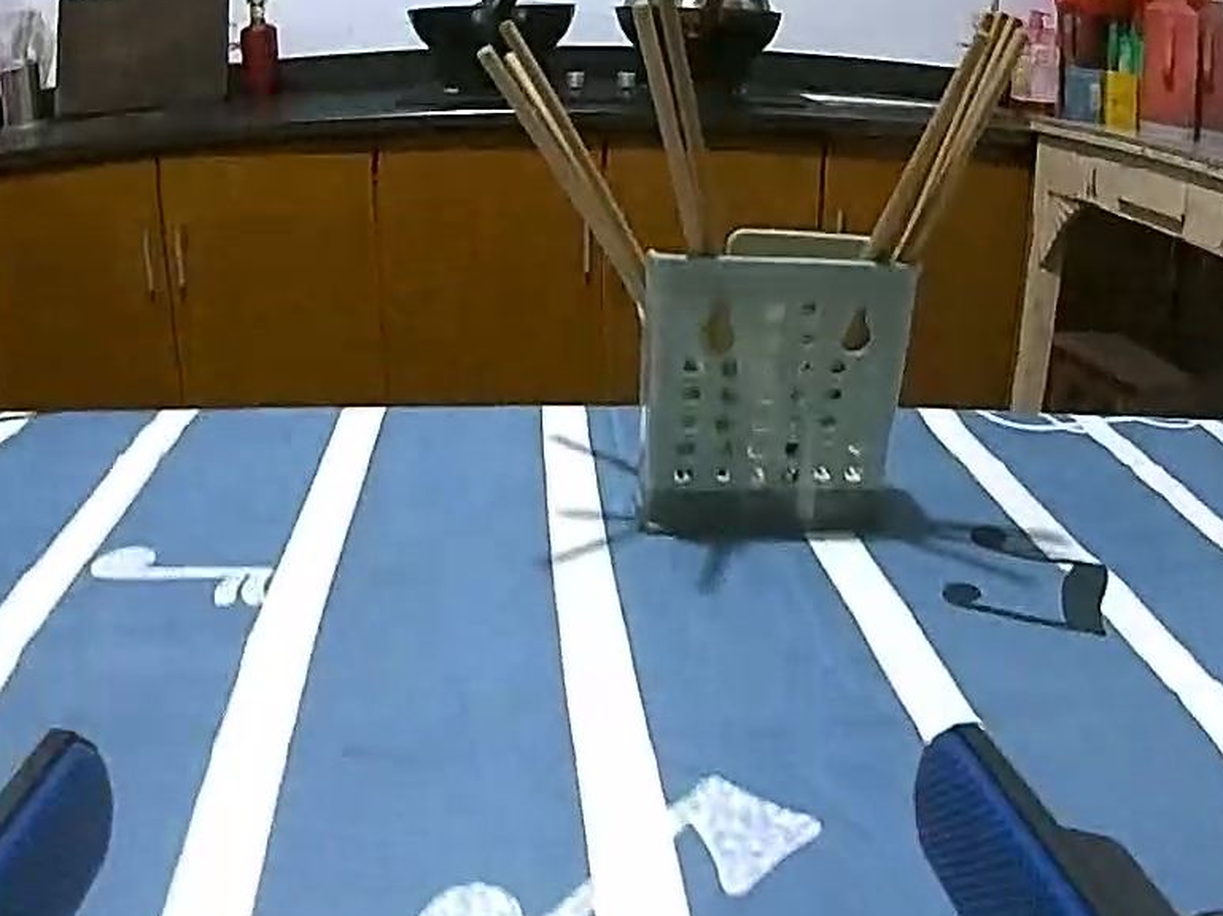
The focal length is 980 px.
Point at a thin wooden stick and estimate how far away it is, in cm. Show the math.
Pixel: (578, 182)
Endpoints: (497, 53), (643, 280)
Span in pixels = √((643 − 497)² + (280 − 53)²) = 270 px
True span ≈ 12.7 cm
Distance from the camera = focal length × true span / span in pixels = 980 × 12.7 / 270 = 46.1 cm
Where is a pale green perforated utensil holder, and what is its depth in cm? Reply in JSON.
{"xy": [780, 341], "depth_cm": 44.4}
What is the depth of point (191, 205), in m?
1.559
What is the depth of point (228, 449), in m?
0.587
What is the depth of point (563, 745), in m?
0.341
